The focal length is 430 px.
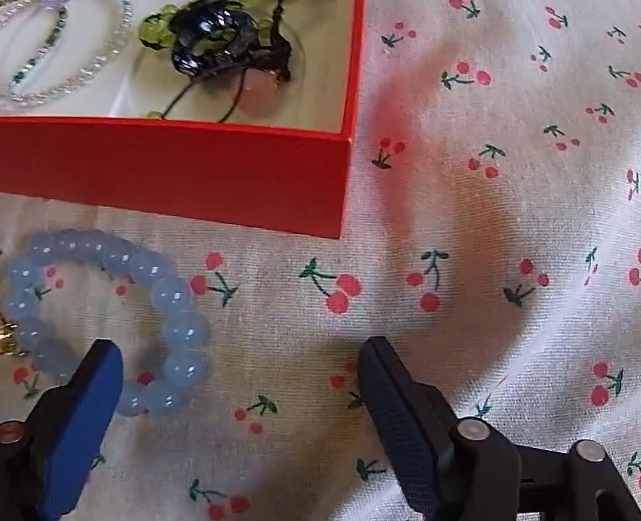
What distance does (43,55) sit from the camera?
0.357ft

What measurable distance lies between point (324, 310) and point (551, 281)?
6.6 cm

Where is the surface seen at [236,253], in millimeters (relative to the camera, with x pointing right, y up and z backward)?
(-25, 2, -128)

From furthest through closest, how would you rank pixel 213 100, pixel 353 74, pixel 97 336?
1. pixel 97 336
2. pixel 213 100
3. pixel 353 74

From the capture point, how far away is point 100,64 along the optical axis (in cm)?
10.7

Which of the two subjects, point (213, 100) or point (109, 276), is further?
point (109, 276)

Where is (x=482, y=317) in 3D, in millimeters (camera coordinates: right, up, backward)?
(45, -16, -113)

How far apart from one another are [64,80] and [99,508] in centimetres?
13.7

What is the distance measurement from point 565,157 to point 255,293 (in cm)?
10.7

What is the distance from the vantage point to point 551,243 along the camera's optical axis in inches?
4.40

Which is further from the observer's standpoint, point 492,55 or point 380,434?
point 492,55

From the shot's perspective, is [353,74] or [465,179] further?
[465,179]

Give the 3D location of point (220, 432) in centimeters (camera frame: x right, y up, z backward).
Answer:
(-2.8, -5.1, -11.7)

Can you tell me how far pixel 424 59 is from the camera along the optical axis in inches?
5.63

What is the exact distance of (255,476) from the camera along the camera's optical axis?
11.3cm

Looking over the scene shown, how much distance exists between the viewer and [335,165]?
0.277 ft

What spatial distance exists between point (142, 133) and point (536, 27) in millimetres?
160

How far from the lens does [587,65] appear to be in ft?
0.46

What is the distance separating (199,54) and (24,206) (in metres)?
0.09

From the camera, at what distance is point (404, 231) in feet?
0.41

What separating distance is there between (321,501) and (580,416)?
0.267 ft

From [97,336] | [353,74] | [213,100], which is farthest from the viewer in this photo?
[97,336]

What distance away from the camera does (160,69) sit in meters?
0.11
